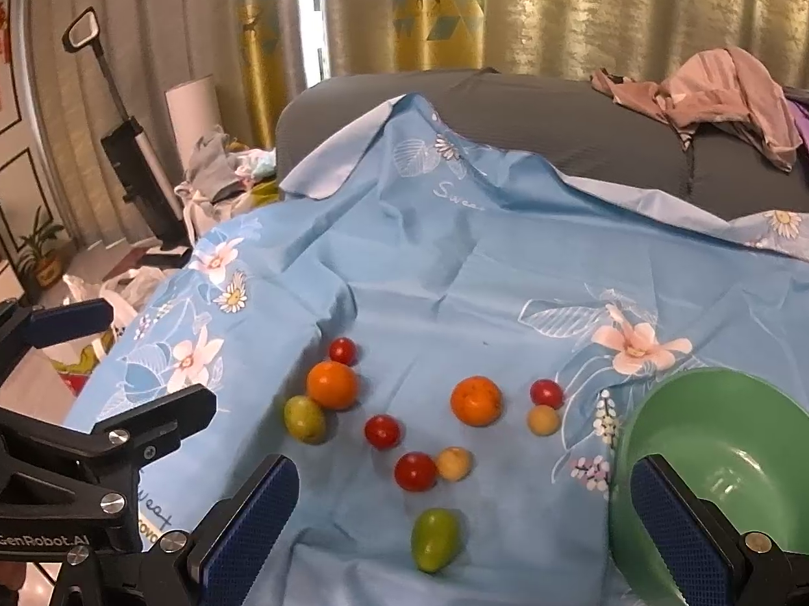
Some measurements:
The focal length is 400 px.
If the gripper picked up the green bowl at (750,453), would it bring it closer to the camera or farther from the camera to place it at the blue flowered cloth at (458,257)?
a) closer b) farther
Answer:
b
Judging by the photo, is the green bowl at (750,453) more to the left or more to the right than the blue flowered cloth at (458,257)?
a) left b) right
Answer:
b
Getting the green bowl at (750,453) to the red tomato at (415,471) means moving it which way on screen, right or left?
a) right b) left
Answer:
b
The blue flowered cloth at (458,257) is staying where it is; to get the red tomato at (415,471) there, must it go farther from the camera or closer to it?
a) farther b) closer
Answer:
a
Relative to the photo, should the green bowl at (750,453) be pushed down or up so it arrives at the blue flowered cloth at (458,257)?
a) down b) up
Answer:
b
Is a finger opening of 10 mm too small for the red tomato at (415,471)?
a) No b) Yes
Answer:
b
Horizontal direction for moving the green fruit at (436,530) to the green bowl at (750,453)? (left/right)
a) right b) left
Answer:
a
